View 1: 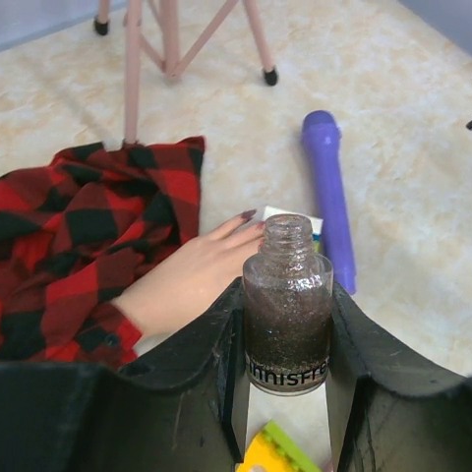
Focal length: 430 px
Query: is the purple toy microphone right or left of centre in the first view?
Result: right
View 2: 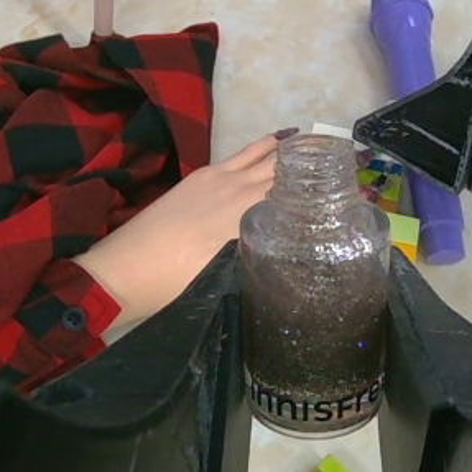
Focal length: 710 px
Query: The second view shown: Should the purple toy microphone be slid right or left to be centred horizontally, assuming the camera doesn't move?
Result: left
